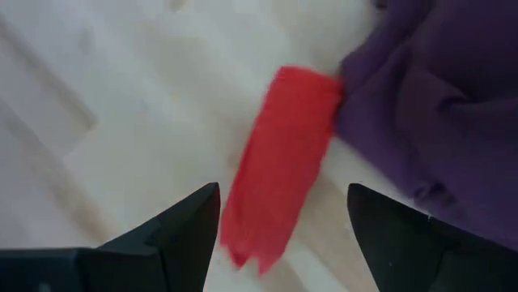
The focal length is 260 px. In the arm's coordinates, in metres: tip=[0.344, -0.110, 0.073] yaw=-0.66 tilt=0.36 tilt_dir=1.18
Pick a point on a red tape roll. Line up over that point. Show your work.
Red tape roll: at (278, 191)
Spot straight below the gripper: (286, 178)
Gap right in the image: about -0.005 m
Gap up in the image: about -0.008 m
Image right, in the arm's axes = (cos(yaw), sin(yaw)) = (cos(-0.66), sin(-0.66)) = (0.790, -0.613)
Image up, in the arm's axes = (-sin(yaw), cos(yaw)) = (0.613, 0.790)
Move = gap right * image right + gap up * image up = -0.005 * (0.790, -0.613) + (-0.008) * (0.613, 0.790) = (-0.009, -0.003) m
Goal = tip + move = (0.344, -0.110) + (-0.009, -0.003) = (0.335, -0.113) m
Length of the move = sqrt((-0.009)^2 + (-0.003)^2) = 0.009 m
Lined up before moving (within 0.02 m)? 0.009 < 0.02, so yes
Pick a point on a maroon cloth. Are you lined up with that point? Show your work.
Maroon cloth: at (441, 105)
Spot straight below the gripper: (286, 178)
Gap right in the image: about 0.065 m
Gap up in the image: about 0.037 m
Image right, in the arm's axes = (cos(yaw), sin(yaw)) = (cos(-0.66), sin(-0.66)) = (0.790, -0.613)
Image up, in the arm's axes = (-sin(yaw), cos(yaw)) = (0.613, 0.790)
Move = gap right * image right + gap up * image up = 0.065 * (0.790, -0.613) + 0.037 * (0.613, 0.790) = (0.074, -0.011) m
Goal = tip + move = (0.344, -0.110) + (0.074, -0.011) = (0.418, -0.121) m
Length of the move = sqrt(0.074^2 + (-0.011)^2) = 0.075 m
Lined up (within 0.02 m)? 0.075 >= 0.02, so no
